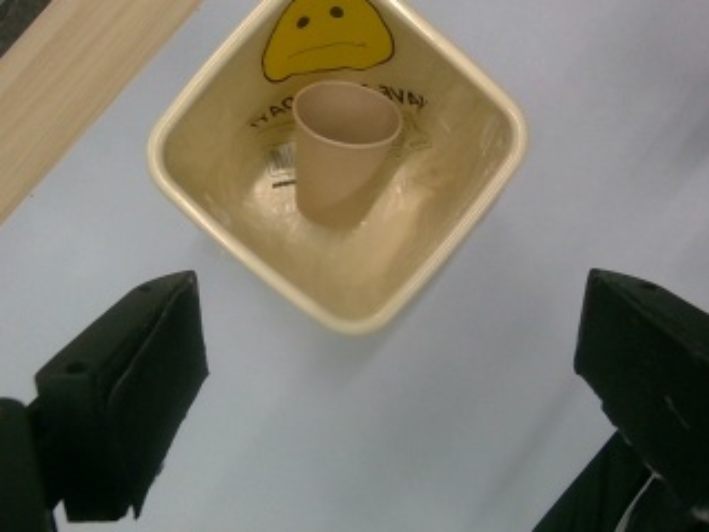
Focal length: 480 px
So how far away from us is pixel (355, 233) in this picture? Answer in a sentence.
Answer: That's 390 mm.
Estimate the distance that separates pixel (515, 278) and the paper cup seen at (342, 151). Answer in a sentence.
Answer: It comes to 198 mm.
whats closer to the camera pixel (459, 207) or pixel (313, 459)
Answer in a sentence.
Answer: Pixel (459, 207) is closer.
